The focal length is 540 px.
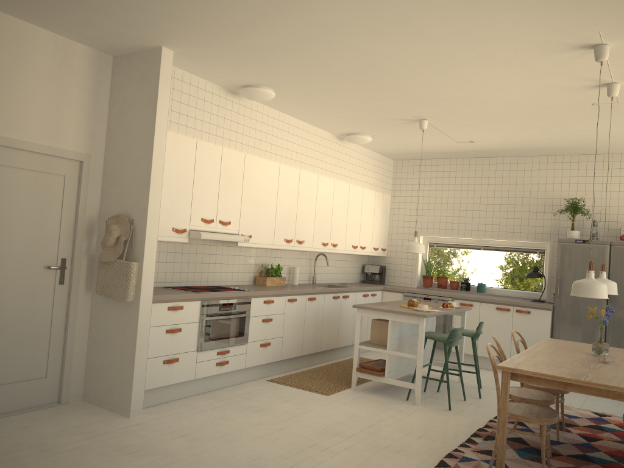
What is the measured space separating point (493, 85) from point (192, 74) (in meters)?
2.65

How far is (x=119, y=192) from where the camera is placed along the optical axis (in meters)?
4.42

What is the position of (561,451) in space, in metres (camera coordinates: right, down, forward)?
(1.90, 1.68, 4.11)

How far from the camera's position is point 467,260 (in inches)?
314

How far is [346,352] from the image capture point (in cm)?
719

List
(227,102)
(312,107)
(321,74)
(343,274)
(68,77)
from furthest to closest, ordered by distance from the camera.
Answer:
(343,274) → (312,107) → (227,102) → (321,74) → (68,77)

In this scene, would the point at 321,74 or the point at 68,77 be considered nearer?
the point at 68,77

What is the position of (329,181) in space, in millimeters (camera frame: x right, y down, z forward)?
(232, -628, 6968)

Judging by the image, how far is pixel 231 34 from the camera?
154 inches

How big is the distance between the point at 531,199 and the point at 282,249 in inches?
138

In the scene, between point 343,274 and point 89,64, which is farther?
point 343,274

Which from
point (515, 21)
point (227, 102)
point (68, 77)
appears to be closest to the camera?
point (515, 21)

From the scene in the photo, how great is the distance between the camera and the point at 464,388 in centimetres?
593

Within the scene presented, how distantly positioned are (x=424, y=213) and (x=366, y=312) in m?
3.17

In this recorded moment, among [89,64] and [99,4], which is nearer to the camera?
[99,4]

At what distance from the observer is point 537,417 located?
11.5 ft

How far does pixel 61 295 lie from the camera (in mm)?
4323

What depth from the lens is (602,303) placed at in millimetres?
6375

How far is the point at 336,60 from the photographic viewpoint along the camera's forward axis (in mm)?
4263

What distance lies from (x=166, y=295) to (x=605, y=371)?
325 centimetres

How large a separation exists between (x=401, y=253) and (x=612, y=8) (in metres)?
5.54

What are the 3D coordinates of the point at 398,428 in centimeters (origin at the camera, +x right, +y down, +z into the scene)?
(70, 161, 440)

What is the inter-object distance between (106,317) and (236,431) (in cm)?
140
